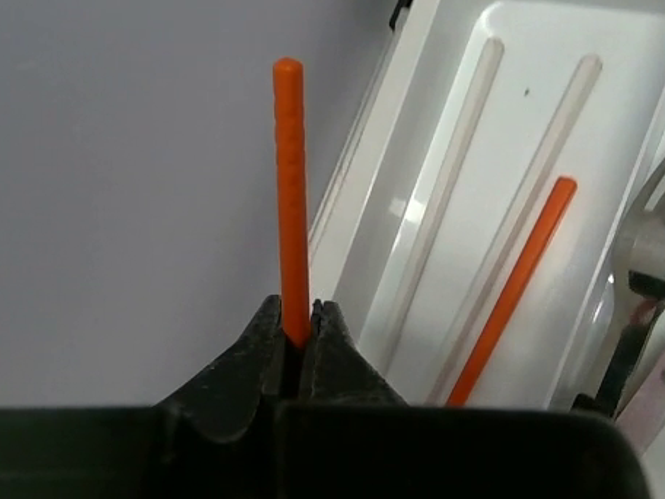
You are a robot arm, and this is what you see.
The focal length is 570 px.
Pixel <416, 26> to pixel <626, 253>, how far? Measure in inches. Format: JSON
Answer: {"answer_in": 5.1}
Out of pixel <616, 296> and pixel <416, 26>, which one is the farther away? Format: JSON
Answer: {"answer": "pixel <416, 26>"}
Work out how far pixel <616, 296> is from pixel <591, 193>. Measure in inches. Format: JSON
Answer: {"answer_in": 1.5}
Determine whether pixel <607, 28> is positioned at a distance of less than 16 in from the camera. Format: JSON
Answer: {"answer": true}
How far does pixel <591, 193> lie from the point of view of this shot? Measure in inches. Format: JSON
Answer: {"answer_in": 8.0}
